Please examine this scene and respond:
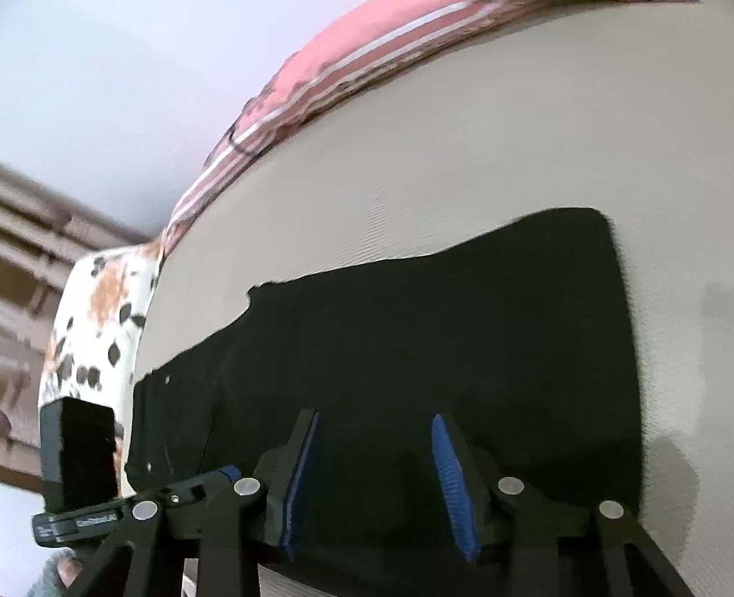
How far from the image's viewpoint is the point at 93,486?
0.13 m

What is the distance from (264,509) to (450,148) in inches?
10.41

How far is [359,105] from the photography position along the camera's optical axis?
376 mm

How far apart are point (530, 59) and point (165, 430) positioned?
1.789ft

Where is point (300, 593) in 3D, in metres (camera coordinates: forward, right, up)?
(0.167, -0.046, -0.192)

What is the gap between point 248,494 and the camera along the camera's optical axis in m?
0.07

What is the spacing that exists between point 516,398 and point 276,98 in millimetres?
444

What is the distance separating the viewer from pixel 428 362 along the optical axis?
18.3 centimetres

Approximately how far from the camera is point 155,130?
0.64 m

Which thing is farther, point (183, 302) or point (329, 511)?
point (183, 302)

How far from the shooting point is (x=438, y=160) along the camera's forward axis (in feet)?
0.84

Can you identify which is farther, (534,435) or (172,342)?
(172,342)

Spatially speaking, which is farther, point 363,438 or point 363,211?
point 363,211

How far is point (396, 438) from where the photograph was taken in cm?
17.5

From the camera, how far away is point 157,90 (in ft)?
1.78

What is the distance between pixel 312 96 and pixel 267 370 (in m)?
0.34

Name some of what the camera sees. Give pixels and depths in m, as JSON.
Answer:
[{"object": "pants", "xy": [433, 341], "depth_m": 0.186}, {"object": "spotted pillow", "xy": [97, 330], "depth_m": 0.635}, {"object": "mattress", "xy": [547, 142], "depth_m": 0.199}]

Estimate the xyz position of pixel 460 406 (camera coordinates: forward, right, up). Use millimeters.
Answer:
(162, 46, -53)
